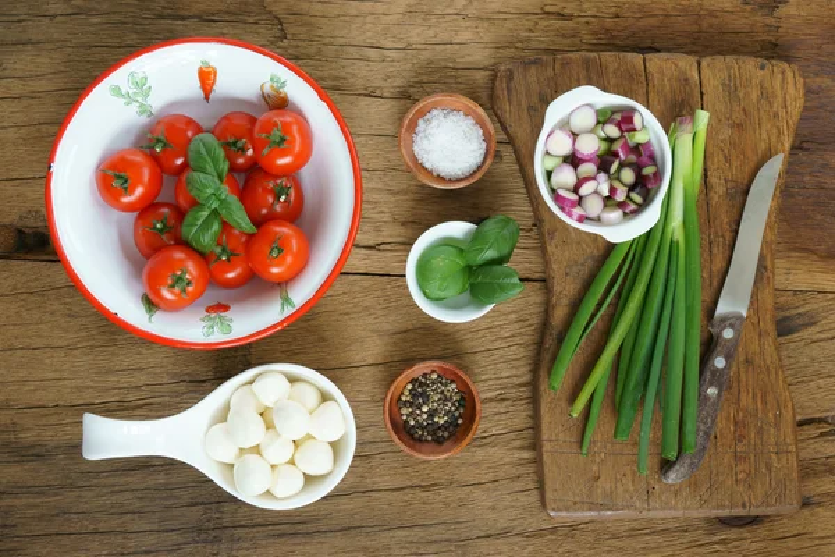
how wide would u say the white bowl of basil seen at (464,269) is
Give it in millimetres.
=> The true width of the white bowl of basil seen at (464,269) is 69 mm.
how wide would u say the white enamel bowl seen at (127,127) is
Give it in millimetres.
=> The true width of the white enamel bowl seen at (127,127) is 209 mm.
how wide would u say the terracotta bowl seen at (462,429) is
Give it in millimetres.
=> The true width of the terracotta bowl seen at (462,429) is 69 mm.
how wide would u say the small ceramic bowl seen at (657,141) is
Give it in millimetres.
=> The true width of the small ceramic bowl seen at (657,141) is 95 mm.
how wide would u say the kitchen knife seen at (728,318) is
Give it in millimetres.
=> The true width of the kitchen knife seen at (728,318) is 20 mm.
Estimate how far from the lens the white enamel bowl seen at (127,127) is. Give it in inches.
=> In this image, the depth of the white enamel bowl seen at (127,127) is roughly 32 in.
